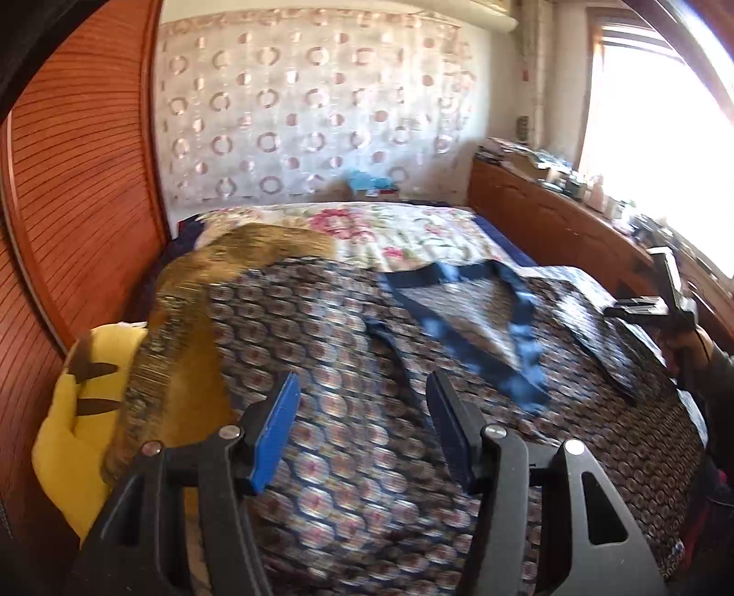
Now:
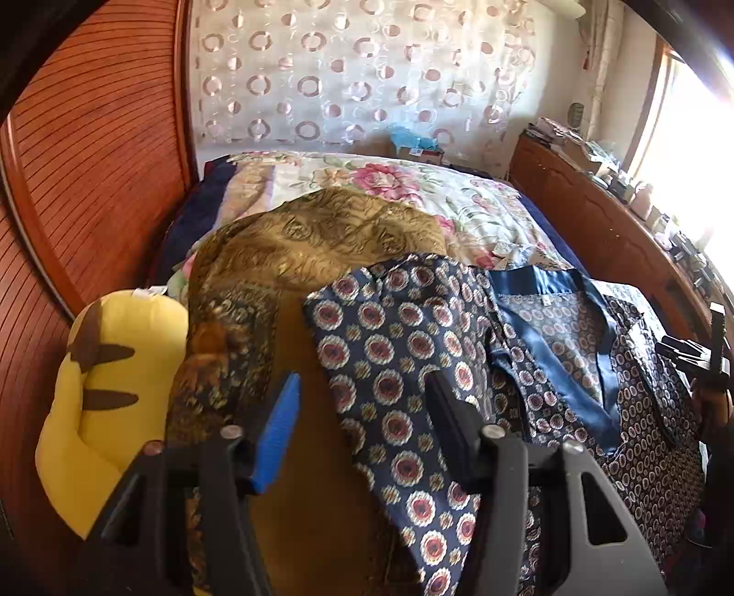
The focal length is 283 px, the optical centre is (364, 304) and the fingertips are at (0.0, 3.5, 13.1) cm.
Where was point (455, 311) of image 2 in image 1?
[330, 296]
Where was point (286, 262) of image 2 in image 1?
[208, 273]
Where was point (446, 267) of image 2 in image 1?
[322, 264]
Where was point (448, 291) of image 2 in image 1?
[323, 282]
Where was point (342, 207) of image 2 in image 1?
[252, 236]
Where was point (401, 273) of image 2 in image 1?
[276, 269]
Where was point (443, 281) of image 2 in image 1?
[317, 274]
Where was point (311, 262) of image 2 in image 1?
[225, 271]
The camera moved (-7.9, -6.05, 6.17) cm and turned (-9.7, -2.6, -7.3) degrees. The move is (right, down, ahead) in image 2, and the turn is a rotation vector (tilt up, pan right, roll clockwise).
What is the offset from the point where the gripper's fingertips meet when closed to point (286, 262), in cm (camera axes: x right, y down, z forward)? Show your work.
Match in image 1: (208, 273)
Lens distortion: too large to triangulate
Estimated depth: about 16.8 cm
Right of the camera: about -4.8 cm
Down from the camera: about -2.6 cm
Offset = (right, down, depth) - fingertips = (-4.8, -2.6, 16.8) - (0.0, 3.5, 13.1) = (-4.8, -6.1, 3.7) cm
Between the fingers? no
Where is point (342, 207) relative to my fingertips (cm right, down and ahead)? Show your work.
Match in image 1: (252, 236)
Lens distortion: too large to triangulate
Estimated depth: about 21.1 cm
Right of the camera: about -1.7 cm
Down from the camera: about -7.6 cm
Offset = (right, down, depth) - fingertips = (-1.7, -7.6, 21.1) - (0.0, 3.5, 13.1) = (-1.7, -11.1, 8.0) cm
Between the fingers? no
